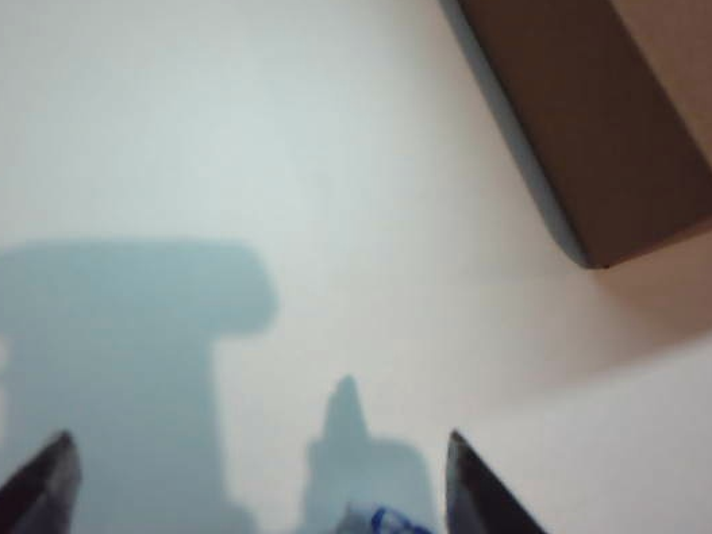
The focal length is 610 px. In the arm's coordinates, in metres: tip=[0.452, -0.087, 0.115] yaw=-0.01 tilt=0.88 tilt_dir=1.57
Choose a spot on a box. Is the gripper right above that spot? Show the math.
Box: pixel (577, 62)
Where the gripper would land: (282, 455)
Gap right in the picture ≈ 0.075 m
Gap up in the picture ≈ 0.097 m
Picture right, in the arm's axes = (cos(yaw), sin(yaw)) = (cos(-0.01), sin(-0.01)) = (1.000, -0.010)
Picture up, in the arm's axes = (-sin(yaw), cos(yaw)) = (0.010, 1.000)
Move = gap right × picture right + gap up × picture up = 0.075 × (1.000, -0.010) + 0.097 × (0.010, 1.000) = (0.076, 0.096) m
Goal = tip + move = (0.452, -0.087) + (0.076, 0.096) = (0.528, 0.009) m
Length of the move = √(0.076² + 0.096²) = 0.122 m
Lined up (within 0.02 m)? 0.122 ≥ 0.02, so no
